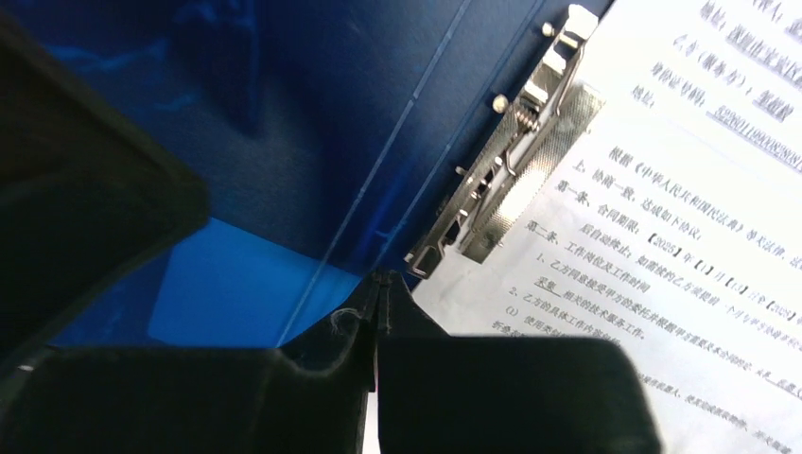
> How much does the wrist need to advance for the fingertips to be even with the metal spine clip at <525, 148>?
0.9 in.
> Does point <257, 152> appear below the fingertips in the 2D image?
No.
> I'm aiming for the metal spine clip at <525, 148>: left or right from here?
Right.
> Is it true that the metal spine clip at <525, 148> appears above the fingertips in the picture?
Yes.
